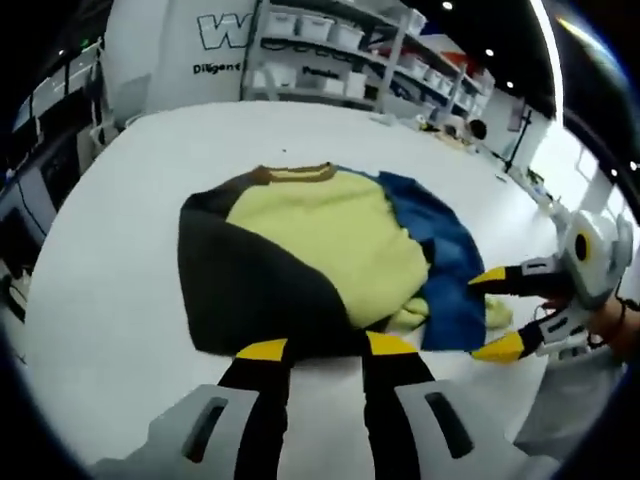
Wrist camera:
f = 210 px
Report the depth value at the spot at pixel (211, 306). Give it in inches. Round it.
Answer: 5 in.
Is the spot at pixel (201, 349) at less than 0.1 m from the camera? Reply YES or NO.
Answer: NO.
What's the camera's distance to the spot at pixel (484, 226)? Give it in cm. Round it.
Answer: 37 cm.
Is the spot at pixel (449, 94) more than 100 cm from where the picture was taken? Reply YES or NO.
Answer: YES.
